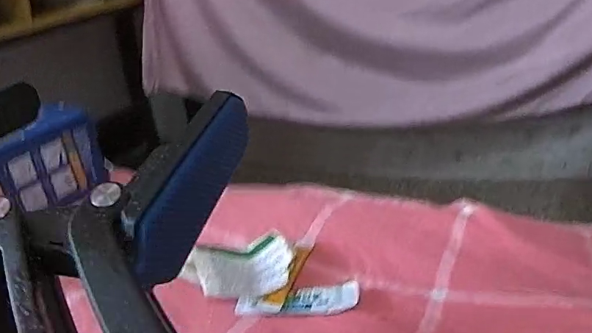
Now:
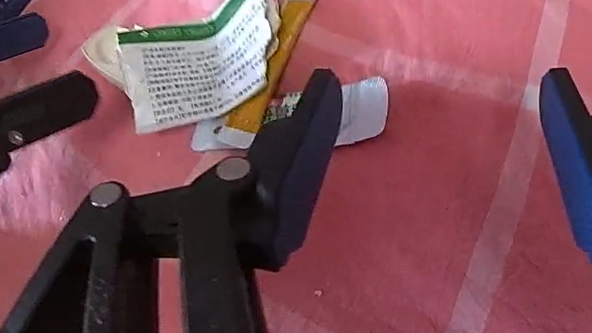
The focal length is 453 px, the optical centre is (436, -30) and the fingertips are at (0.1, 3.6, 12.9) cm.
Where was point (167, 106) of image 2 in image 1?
[226, 286]
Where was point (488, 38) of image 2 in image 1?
[411, 268]
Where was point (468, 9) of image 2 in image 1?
[400, 255]
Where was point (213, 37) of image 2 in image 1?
[251, 257]
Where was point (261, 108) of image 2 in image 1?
[285, 295]
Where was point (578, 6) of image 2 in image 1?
[463, 252]
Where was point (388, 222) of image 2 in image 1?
out of view
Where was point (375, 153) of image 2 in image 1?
[350, 316]
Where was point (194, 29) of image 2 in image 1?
[237, 253]
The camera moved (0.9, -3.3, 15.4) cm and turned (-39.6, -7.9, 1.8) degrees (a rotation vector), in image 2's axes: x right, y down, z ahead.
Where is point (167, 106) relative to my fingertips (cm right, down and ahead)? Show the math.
Match in image 1: (226, 286)
Lens distortion: too large to triangulate
Estimated depth ~ 14.0 cm
Right of the camera ~ -9.9 cm
Down from the camera ~ 5.0 cm
Offset = (right, down, depth) - fingertips = (-9.9, 5.0, 14.0) - (0.1, 3.6, 12.9) = (-10.0, 1.4, 1.1) cm
Between the fingers? no
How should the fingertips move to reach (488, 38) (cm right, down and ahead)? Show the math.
Match in image 1: (411, 268)
Lens distortion: too large to triangulate
Estimated depth ~ 16.0 cm
Right of the camera = (x - centre x) * depth / focal length = (488 - 436) * 16.0 / 453 = 1.8 cm
Down from the camera = (y - centre y) * depth / focal length = (38 - (-30)) * 16.0 / 453 = 2.4 cm
Offset = (right, down, depth) - fingertips = (1.8, 2.4, 16.0) - (0.1, 3.6, 12.9) = (1.7, -1.2, 3.1) cm
Between the fingers? no
